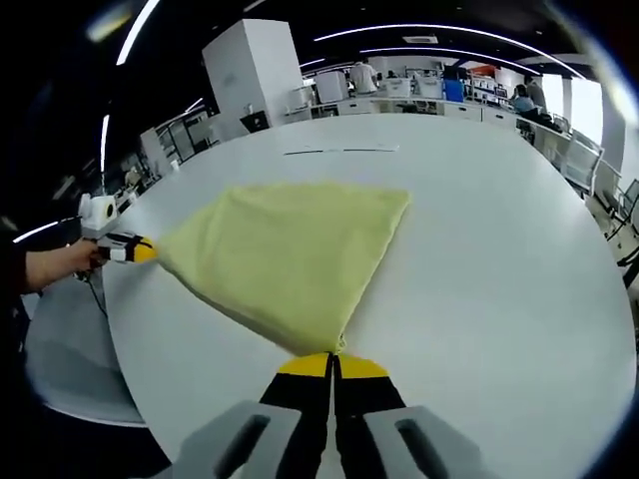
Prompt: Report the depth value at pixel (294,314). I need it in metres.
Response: approx. 0.153 m

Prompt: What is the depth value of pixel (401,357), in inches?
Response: approx. 4.7 in

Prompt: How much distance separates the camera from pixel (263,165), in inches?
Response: approx. 19.3 in

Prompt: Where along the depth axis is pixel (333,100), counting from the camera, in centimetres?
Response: approx. 190.9 cm

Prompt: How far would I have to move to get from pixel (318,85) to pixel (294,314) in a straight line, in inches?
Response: approx. 101.2 in

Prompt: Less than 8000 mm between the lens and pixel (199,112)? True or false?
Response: true

